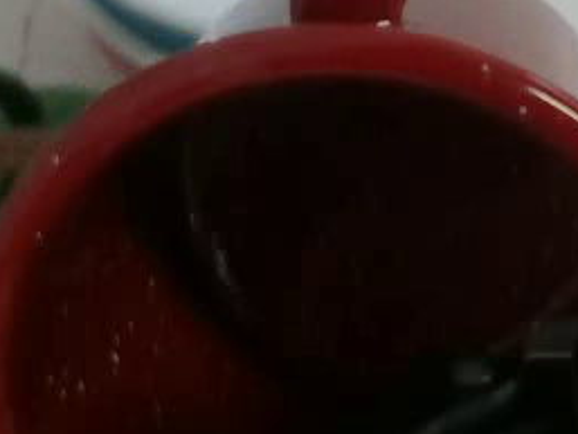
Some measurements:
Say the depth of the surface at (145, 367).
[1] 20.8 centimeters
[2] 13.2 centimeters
1

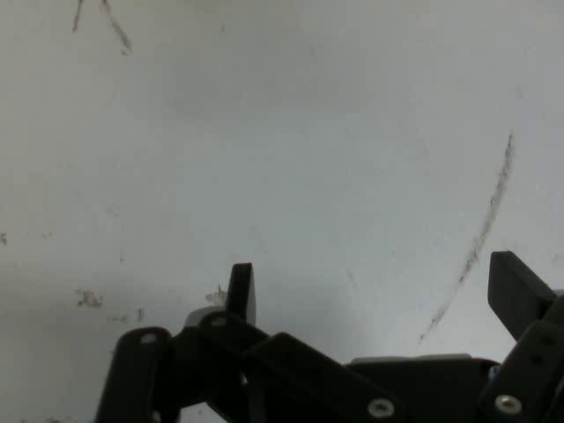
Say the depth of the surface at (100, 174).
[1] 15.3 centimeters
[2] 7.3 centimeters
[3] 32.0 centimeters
3

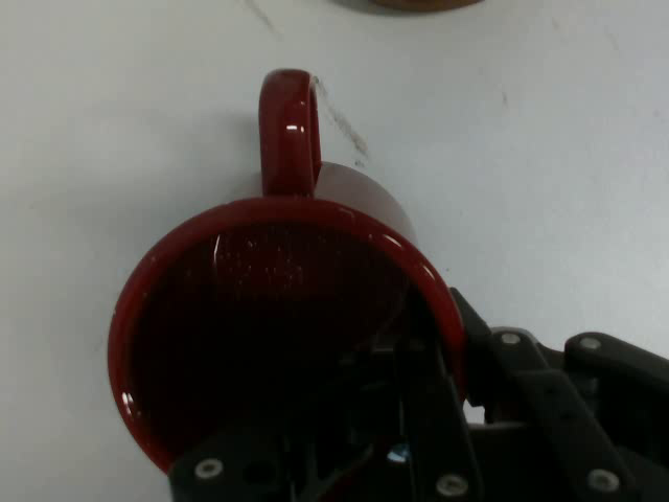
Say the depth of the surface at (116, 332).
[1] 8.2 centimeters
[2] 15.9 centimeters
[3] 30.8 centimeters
2

